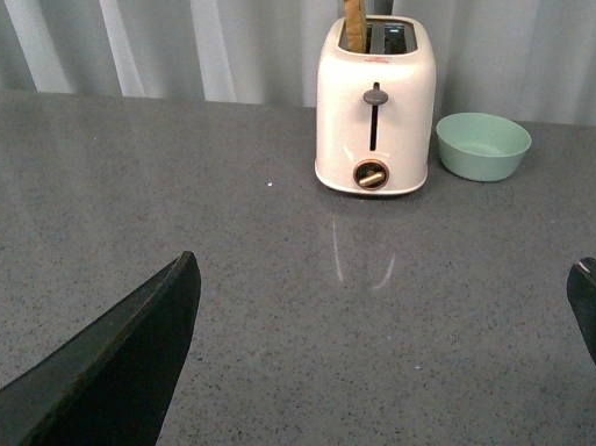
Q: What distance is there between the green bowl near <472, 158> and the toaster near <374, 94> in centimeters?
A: 17.4
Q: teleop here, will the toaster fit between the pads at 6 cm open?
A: No
